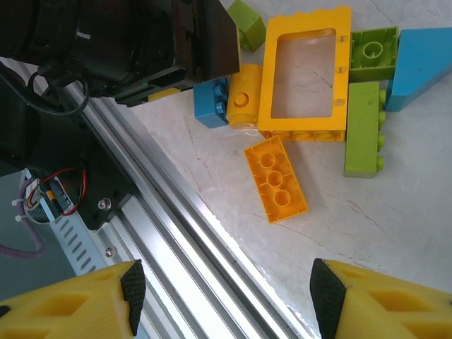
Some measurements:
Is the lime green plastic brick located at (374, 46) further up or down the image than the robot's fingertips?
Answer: In the image, the lime green plastic brick located at (374, 46) appears further up.
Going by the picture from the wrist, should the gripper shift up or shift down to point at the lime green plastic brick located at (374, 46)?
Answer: To aim directly at the lime green plastic brick located at (374, 46), the end effector must shift, in its own camera frame, up.
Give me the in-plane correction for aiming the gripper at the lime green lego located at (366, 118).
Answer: For the TCP to aim directly at the lime green lego located at (366, 118), the required in-plane correction is 9.6 cm to the right and 2.1 cm up.
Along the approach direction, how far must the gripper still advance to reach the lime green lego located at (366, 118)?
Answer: The remaining forward travel before the fingers are even with the lime green lego located at (366, 118) is 11.7 cm.
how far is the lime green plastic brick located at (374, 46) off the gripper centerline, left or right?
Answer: With respect to the gripper tips, the lateral displacement of the lime green plastic brick located at (374, 46) is 11.1 cm to the right.
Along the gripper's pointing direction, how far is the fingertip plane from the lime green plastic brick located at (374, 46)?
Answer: The axial distance from the jaws to the lime green plastic brick located at (374, 46) is 15.7 cm.
